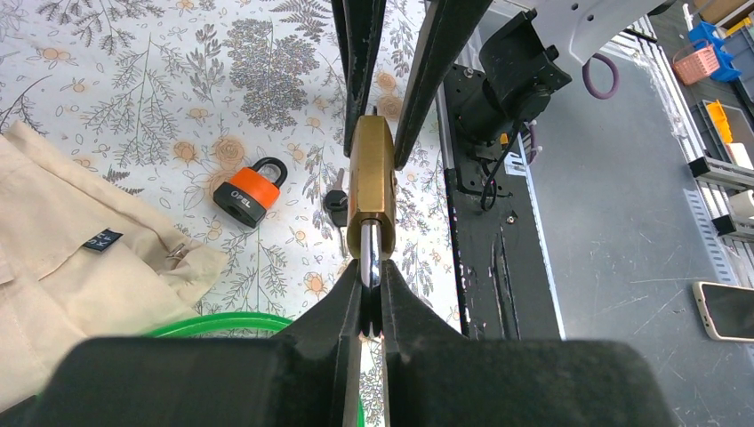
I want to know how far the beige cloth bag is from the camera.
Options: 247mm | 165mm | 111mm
247mm
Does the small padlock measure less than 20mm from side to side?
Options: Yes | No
No
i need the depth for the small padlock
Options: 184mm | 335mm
335mm
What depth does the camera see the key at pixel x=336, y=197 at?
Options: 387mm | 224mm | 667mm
387mm
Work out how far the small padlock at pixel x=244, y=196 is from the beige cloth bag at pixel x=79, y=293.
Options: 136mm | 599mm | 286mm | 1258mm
136mm
